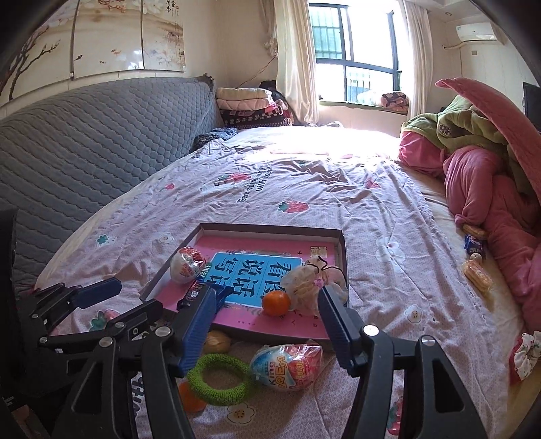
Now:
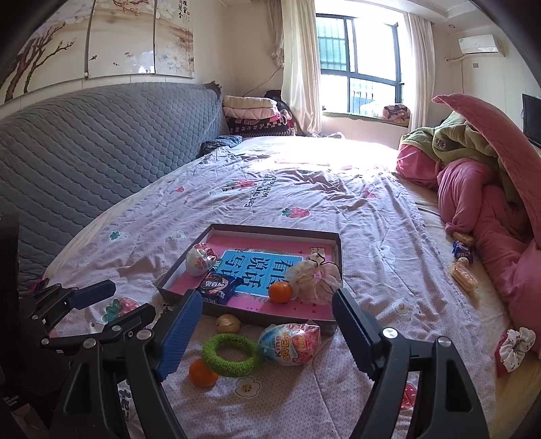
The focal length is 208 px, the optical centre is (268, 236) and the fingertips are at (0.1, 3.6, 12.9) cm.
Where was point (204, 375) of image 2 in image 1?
[191, 401]
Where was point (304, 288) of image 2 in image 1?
[304, 298]
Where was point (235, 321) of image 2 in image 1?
[224, 340]
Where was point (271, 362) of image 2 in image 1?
[265, 388]
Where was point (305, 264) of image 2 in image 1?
[304, 270]
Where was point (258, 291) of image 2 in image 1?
[251, 301]
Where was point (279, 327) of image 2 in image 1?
[273, 350]
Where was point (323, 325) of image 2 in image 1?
[325, 344]
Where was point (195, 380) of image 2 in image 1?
[183, 404]
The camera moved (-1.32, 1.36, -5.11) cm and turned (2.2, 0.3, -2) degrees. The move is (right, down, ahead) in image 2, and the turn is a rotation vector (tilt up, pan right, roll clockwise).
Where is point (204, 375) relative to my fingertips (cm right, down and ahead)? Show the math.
Match in image 1: (191, 401)
Lens distortion: too large to triangulate
Depth ≈ 21.0 cm
Right of the camera ≈ -8.1 cm
Down from the camera ≈ 17.4 cm
From the fingertips = (right, down, depth) - fingertips = (-8.1, 17.4, 21.0) - (0.1, 3.6, 12.9) = (-8.2, 13.8, 8.1) cm
Between the fingers? no
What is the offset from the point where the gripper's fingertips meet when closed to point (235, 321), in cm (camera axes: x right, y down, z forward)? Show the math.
Match in image 1: (224, 340)
Lens distortion: too large to triangulate
Depth ≈ 27.8 cm
Right of the camera ≈ -4.7 cm
Down from the camera ≈ 12.3 cm
From the fingertips = (right, down, depth) - fingertips = (-4.7, 12.3, 27.8) - (0.1, 3.6, 12.9) = (-4.8, 8.7, 14.9) cm
Between the fingers? no
